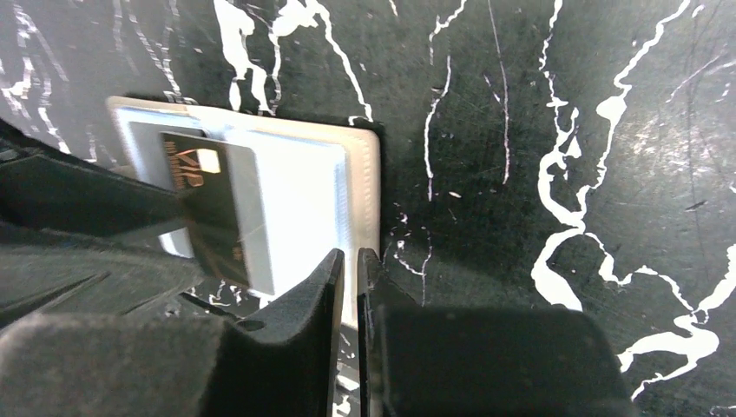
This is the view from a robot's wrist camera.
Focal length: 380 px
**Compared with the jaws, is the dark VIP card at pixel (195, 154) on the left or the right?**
left

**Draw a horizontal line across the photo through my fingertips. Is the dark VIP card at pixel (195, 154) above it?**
yes

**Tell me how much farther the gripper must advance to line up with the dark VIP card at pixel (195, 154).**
52 millimetres

